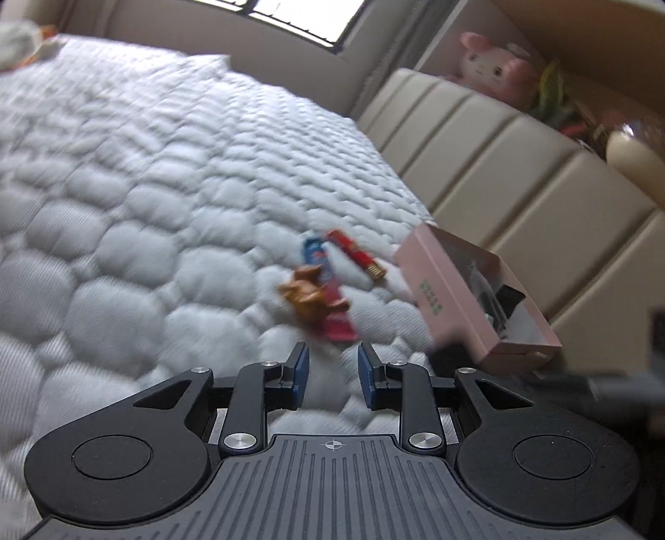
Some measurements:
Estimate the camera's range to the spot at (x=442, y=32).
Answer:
39.2in
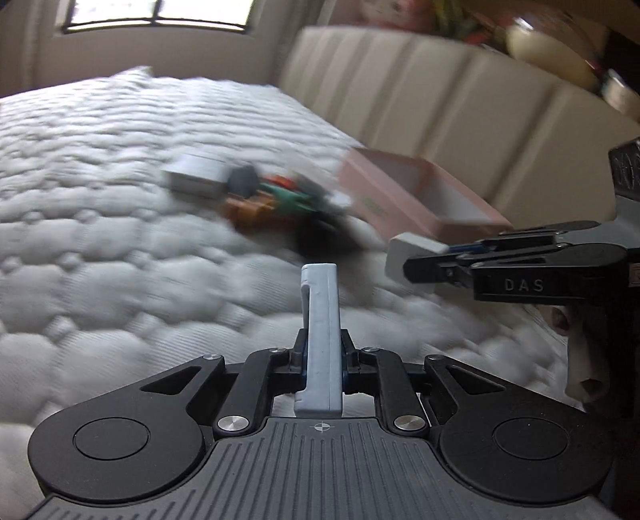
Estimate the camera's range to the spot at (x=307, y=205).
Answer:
13.1in
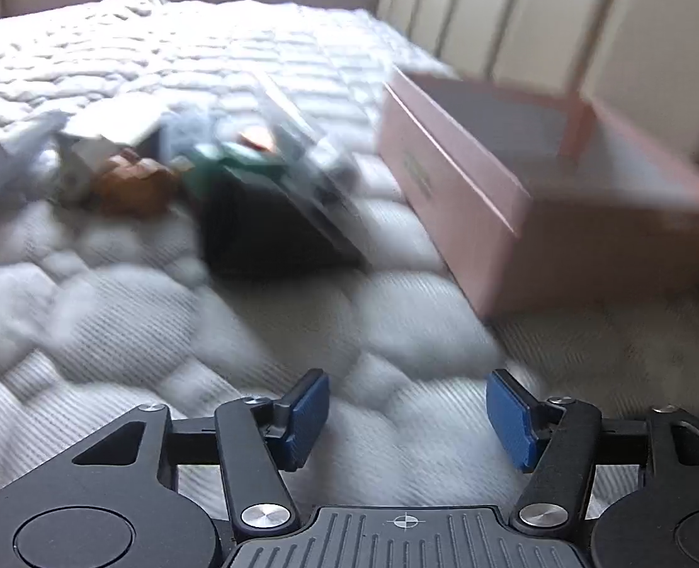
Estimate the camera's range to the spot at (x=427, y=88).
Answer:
13.2in
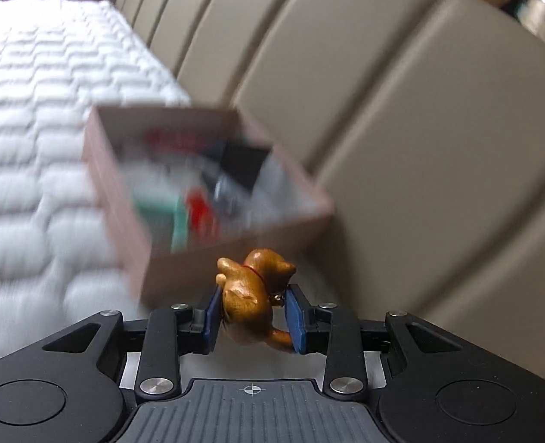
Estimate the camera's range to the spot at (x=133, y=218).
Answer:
8.2in
